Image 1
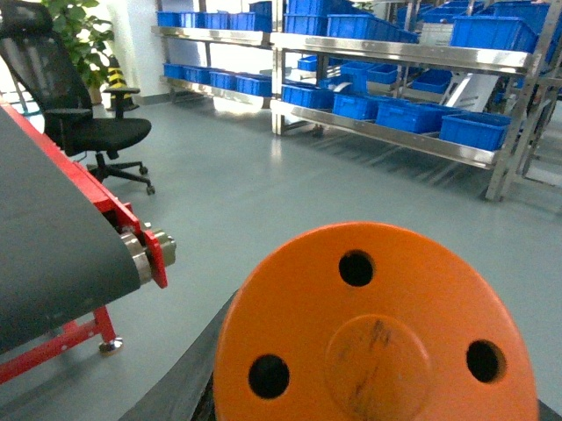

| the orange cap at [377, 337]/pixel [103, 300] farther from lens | Pixel [103, 300] |
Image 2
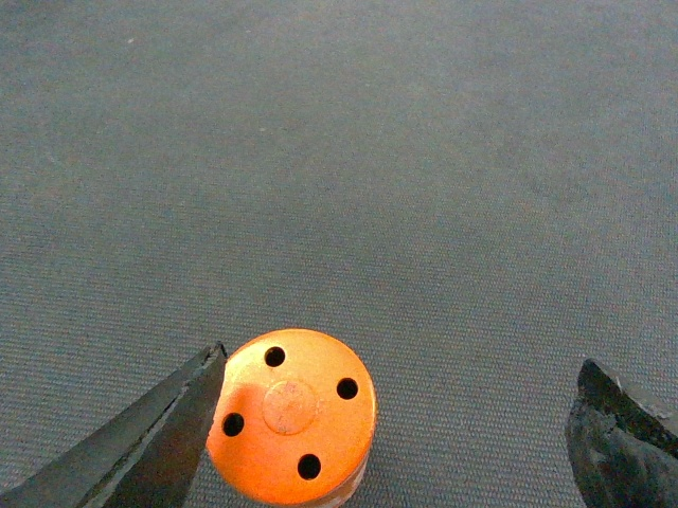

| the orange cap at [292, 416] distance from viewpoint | 10.6 centimeters |
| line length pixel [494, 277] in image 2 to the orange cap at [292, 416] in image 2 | 15.8 centimeters |
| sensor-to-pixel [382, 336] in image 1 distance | 7.2 centimeters |
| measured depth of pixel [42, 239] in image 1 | 49.6 centimeters |
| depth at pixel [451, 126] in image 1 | 227.9 centimeters |
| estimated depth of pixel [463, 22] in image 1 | 200.1 centimeters |
